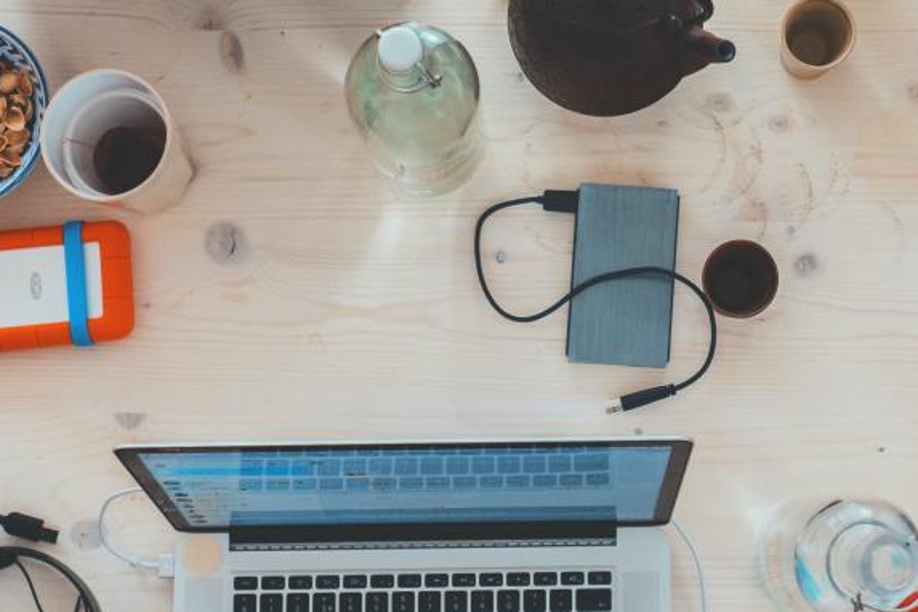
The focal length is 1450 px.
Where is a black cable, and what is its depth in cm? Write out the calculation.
Location: (596, 281)
Opposite edges: (483, 210), (702, 374)
Apparent size = √((702 - 483)² + (374 - 210)²) = 274 px
True size ≈ 20.8 cm
Distance from the camera = focal length · true size / apparent size = 1450 · 20.8 / 274 = 110.1 cm
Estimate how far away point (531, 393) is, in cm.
109.5
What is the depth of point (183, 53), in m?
1.124
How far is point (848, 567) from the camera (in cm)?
106.5
